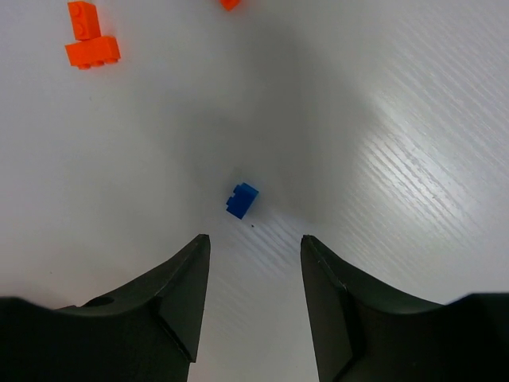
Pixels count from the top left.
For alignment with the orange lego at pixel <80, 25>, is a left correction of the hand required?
Yes.
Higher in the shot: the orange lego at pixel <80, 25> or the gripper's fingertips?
In the shot, the orange lego at pixel <80, 25> appears higher than the gripper's fingertips.
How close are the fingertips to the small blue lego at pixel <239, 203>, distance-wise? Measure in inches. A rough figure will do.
Close to 1 in.
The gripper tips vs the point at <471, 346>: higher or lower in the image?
In the image, the gripper tips appear higher than the point at <471, 346>.
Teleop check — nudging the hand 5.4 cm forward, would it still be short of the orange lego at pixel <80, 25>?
Yes.
